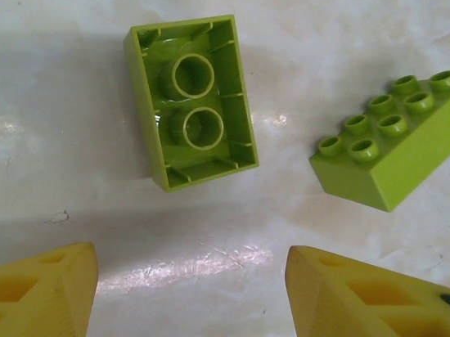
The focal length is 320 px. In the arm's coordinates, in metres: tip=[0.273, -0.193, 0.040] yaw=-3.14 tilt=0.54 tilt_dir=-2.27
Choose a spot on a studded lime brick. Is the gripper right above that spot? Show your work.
Studded lime brick: at (390, 143)
Where the gripper would land: (165, 232)
Gap right in the image ≈ 0.074 m
Gap up in the image ≈ 0.034 m
Image right, in the arm's axes = (cos(yaw), sin(yaw)) = (cos(-3.14), sin(-3.14)) = (-1.000, -0.002)
Image up, in the arm's axes = (-sin(yaw), cos(yaw)) = (0.002, -1.000)
Move = gap right * image right + gap up * image up = 0.074 * (-1.000, -0.002) + 0.034 * (0.002, -1.000) = (-0.074, -0.034) m
Target = tip + move = (0.273, -0.193) + (-0.074, -0.034) = (0.199, -0.227) m
Distance to move = sqrt((-0.074)^2 + (-0.034)^2) = 0.081 m
Lined up (within 0.02 m)? 0.081 >= 0.02, so no
